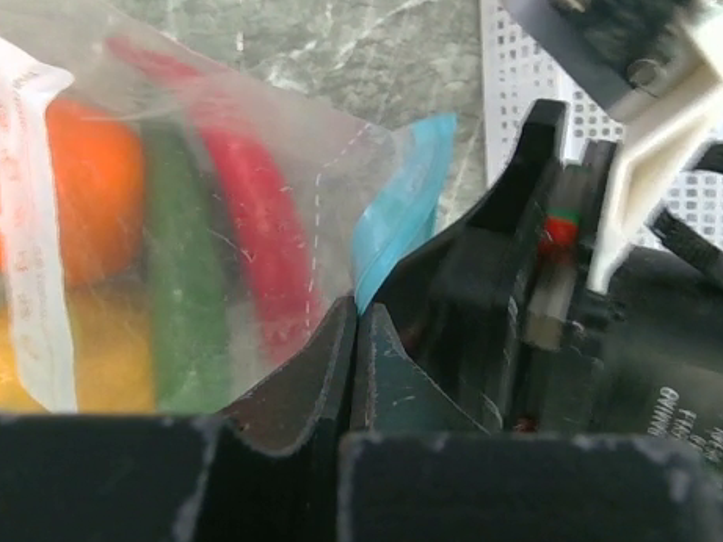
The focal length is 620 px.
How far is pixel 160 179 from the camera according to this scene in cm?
28.6

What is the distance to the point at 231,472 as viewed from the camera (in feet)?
0.135

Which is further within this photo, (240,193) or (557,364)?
(240,193)

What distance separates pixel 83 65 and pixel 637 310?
265mm

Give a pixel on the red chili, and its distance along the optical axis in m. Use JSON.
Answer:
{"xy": [247, 215], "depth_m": 0.324}

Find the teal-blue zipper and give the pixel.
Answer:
(405, 195)

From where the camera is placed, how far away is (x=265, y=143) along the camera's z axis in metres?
0.337

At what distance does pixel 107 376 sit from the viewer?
0.252m

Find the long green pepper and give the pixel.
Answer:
(179, 270)

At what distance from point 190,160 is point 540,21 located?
225 mm

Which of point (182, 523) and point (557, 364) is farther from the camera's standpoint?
point (557, 364)

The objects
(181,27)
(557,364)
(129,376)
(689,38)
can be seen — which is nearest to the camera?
(689,38)

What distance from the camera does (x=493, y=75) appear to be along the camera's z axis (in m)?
0.384

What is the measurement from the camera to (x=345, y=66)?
356mm

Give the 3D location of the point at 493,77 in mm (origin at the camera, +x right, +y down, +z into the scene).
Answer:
(85, -124, 385)

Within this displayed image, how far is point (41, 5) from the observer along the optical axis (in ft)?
0.907

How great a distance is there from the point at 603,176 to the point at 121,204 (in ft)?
0.654

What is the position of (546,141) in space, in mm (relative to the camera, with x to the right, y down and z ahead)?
(52, -37, 169)

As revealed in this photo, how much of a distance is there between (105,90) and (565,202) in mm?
233

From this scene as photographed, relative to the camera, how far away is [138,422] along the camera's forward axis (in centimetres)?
3.5
